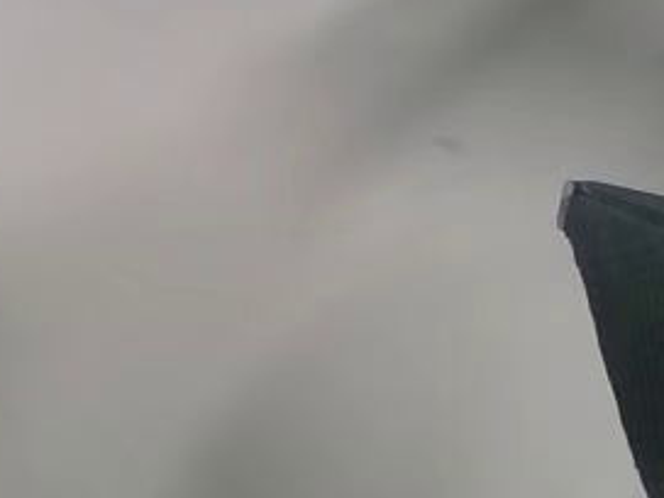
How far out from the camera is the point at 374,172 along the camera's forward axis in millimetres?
212

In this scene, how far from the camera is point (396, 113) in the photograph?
0.756 ft

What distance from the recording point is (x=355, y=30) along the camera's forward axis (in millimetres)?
244

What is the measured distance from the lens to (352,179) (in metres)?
0.21

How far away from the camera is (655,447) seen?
0.306ft

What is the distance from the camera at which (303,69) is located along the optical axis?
22.6 centimetres

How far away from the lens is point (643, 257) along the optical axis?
0.10 metres
